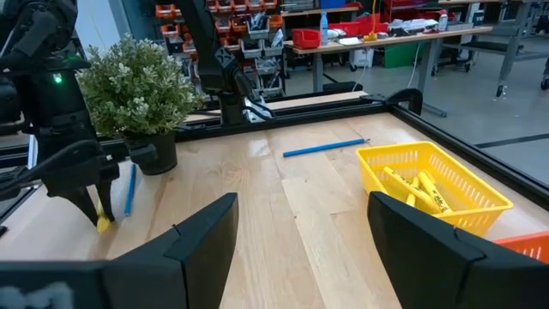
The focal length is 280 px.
Q: If you cropped rows off the bottom of the photo one at a time, which of the yellow pen at (433,192) or the blue pencil at (349,142) would disappear first?
A: the yellow pen
Q: If the plant pot at (155,167) had to be moved to sit on the centre marker, should it go right or left?
A: right
Q: To slide the blue pencil at (349,142) toward the yellow pen at (433,192), which way do I push it, right or left, from the camera's view?
A: right
Q: When pixel columns are numbered from the right, which object has the smaller column index, the yellow pen at (433,192) or the blue pencil at (349,142)?
A: the yellow pen
Q: If a function returns true when its first argument is farther from the camera, does `check(the yellow pen at (433,192), the blue pencil at (349,142))` return true?
A: no
Q: At a constant speed, which of the yellow pen at (433,192) or the blue pencil at (349,142) would the camera reach later if heading straight for it?
A: the blue pencil
